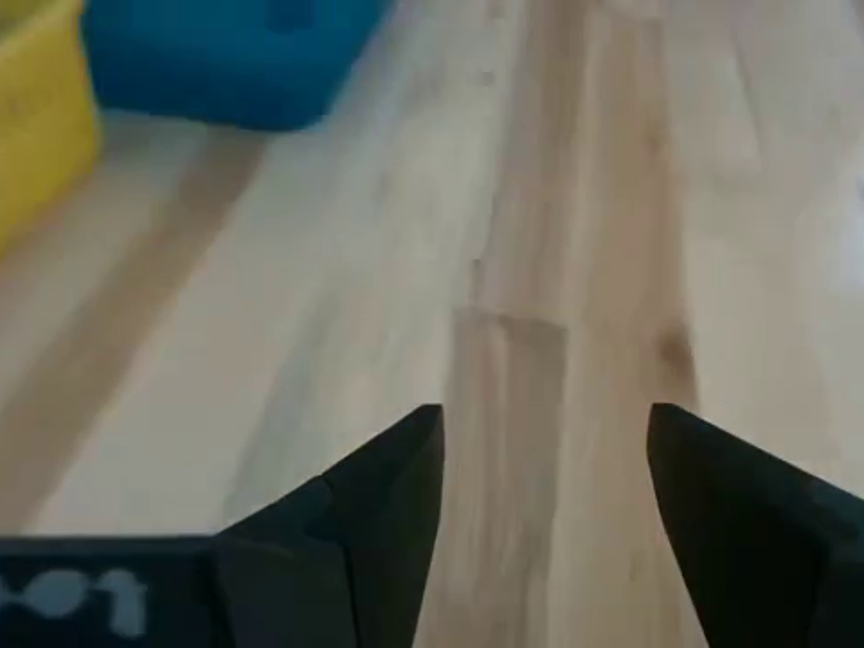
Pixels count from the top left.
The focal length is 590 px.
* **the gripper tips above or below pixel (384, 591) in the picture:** above
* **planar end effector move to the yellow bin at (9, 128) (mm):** left: 164 and up: 53
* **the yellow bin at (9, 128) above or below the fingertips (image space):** above
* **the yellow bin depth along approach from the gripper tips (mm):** 94
